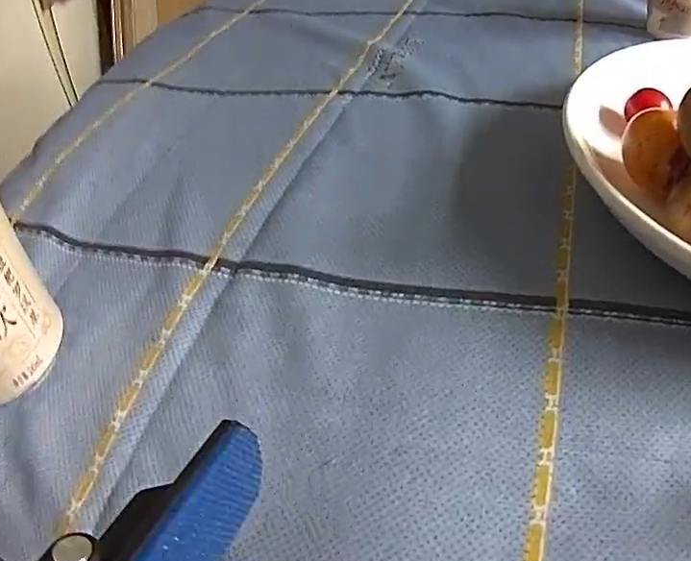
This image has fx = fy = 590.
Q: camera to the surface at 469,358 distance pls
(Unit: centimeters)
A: The camera is 21.0 centimeters from the surface at 469,358.
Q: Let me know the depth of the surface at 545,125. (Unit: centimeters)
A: It's roughly 31.5 centimeters from the lens.
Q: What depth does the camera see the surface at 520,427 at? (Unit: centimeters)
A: Its depth is about 18.5 centimeters.
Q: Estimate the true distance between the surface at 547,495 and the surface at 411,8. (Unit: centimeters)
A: Around 44.6 centimeters, point to point.
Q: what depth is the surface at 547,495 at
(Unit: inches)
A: Roughly 6.5 inches from the viewpoint.
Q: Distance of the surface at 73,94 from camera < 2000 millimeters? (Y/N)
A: Y
